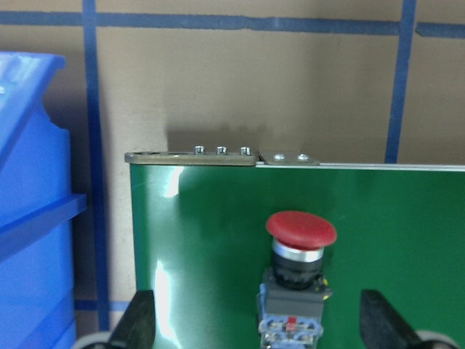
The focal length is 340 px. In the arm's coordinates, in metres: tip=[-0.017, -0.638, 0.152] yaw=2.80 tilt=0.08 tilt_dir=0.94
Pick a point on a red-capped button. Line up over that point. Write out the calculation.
Red-capped button: pixel (301, 230)
Going straight down, the gripper lands at: (255, 241)
Gap right in the picture ≈ 0.028 m
Gap up in the picture ≈ 0.013 m
Picture right, in the arm's axes = (cos(yaw), sin(yaw)) = (cos(2.80), sin(2.80)) = (-0.942, 0.335)
Picture up, in the arm's axes = (-sin(yaw), cos(yaw)) = (-0.335, -0.942)
Move = gap right * picture right + gap up * picture up = 0.028 * (-0.942, 0.335) + 0.013 * (-0.335, -0.942) = (-0.031, -0.003) m
Goal = tip + move = (-0.017, -0.638) + (-0.031, -0.003) = (-0.048, -0.641) m
Distance to move = sqrt((-0.031)^2 + (-0.003)^2) = 0.031 m
Lined up to begin with (within 0.02 m)? 0.031 >= 0.02, so no
